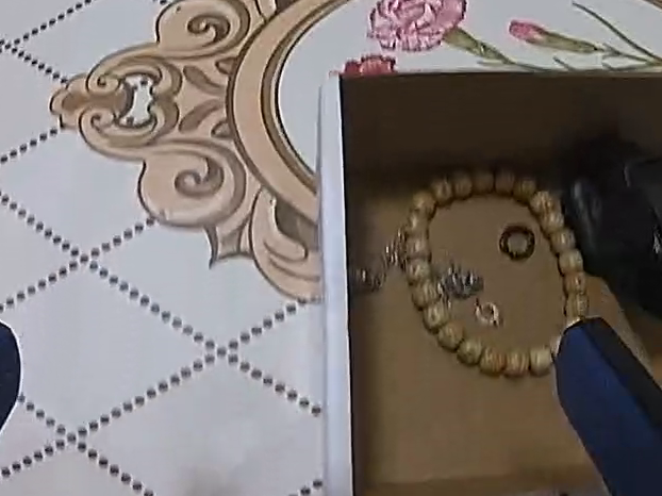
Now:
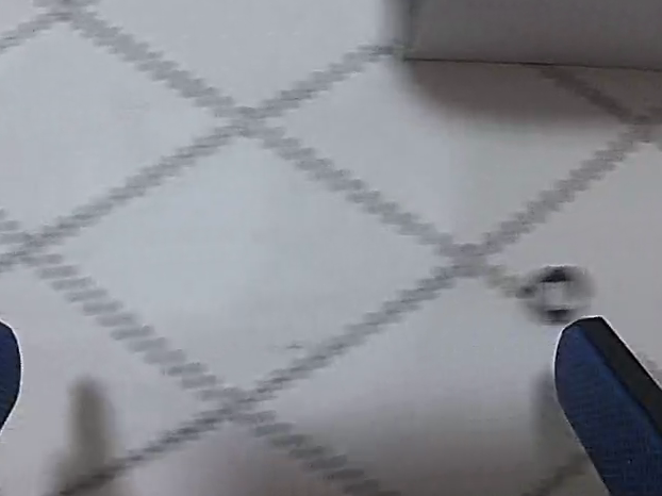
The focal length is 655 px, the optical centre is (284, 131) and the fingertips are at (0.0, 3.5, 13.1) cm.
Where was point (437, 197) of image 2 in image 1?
out of view
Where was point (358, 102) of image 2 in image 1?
out of view
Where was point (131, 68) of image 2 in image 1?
[125, 493]
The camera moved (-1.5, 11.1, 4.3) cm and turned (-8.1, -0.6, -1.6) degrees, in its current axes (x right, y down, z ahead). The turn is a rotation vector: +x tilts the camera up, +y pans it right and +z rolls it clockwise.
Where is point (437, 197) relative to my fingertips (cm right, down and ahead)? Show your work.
Same point in image 1: out of view, so can't triangulate
Depth by eye ≈ 15.5 cm
Right of the camera = (x − centre x) × depth ÷ focal length = (437 − 284) × 15.5 ÷ 655 = 3.6 cm
Down from the camera = (y − centre y) × depth ÷ focal length = (197 − 131) × 15.5 ÷ 655 = 1.6 cm
Offset = (right, down, depth) − fingertips = (3.6, 1.6, 15.5) − (0.0, 3.5, 13.1) = (3.6, -1.9, 2.4) cm
If I closed now, would that point be between the fingertips? no
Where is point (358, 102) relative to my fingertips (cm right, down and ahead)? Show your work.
Same point in image 1: out of view, so can't triangulate
Depth by eye ≈ 16.4 cm
Right of the camera = (x − centre x) × depth ÷ focal length = (358 − 284) × 16.4 ÷ 655 = 1.9 cm
Down from the camera = (y − centre y) × depth ÷ focal length = (102 − 131) × 16.4 ÷ 655 = -0.7 cm
Offset = (right, down, depth) − fingertips = (1.9, -0.7, 16.4) − (0.0, 3.5, 13.1) = (1.9, -4.2, 3.3) cm
If I closed now, would that point be between the fingertips? no
